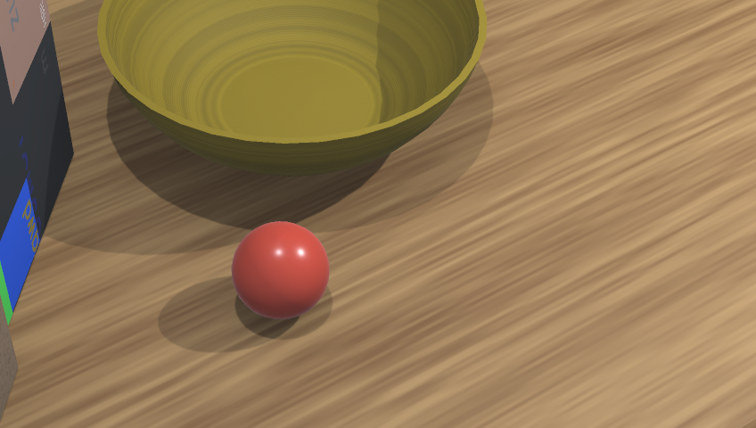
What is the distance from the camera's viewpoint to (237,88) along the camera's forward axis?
1.893ft

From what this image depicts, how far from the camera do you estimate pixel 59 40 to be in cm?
60.5

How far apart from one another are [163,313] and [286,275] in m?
0.053

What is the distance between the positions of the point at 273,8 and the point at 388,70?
0.060m

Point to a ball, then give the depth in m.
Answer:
(280, 270), 0.467 m

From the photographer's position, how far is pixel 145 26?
0.567 meters

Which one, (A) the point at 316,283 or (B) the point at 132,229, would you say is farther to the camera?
(B) the point at 132,229

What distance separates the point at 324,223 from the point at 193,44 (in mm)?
110

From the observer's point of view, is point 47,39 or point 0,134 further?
point 47,39

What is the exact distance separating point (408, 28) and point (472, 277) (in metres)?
0.130

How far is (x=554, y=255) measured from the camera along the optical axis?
0.516 meters

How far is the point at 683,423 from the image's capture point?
18.15 inches

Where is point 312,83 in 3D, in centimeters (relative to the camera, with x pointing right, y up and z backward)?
(-2.7, 5.5, -58.1)

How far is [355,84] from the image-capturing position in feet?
1.905

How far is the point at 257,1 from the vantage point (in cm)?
59.9

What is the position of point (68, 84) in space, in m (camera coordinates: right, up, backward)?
(-0.130, 0.055, -0.583)

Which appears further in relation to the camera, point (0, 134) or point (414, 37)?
point (414, 37)

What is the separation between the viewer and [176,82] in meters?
0.568
